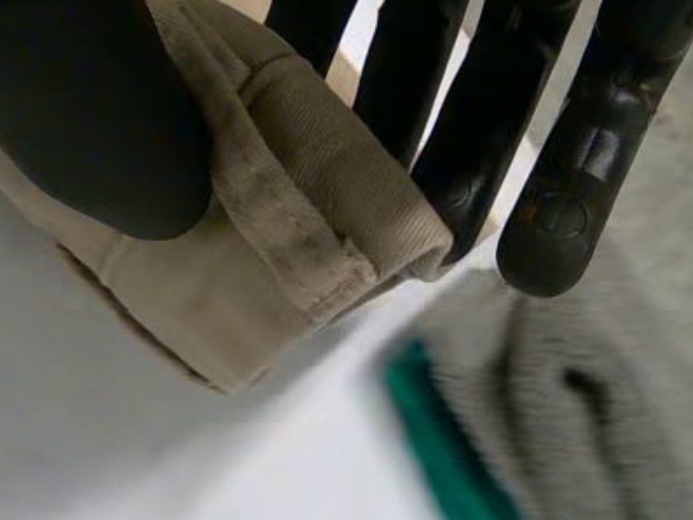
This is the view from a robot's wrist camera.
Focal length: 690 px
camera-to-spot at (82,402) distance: 0.203 m
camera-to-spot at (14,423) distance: 0.186 m
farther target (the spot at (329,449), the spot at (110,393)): the spot at (329,449)
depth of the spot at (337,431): 0.279 m
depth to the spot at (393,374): 0.323 m
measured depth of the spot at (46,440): 0.190 m
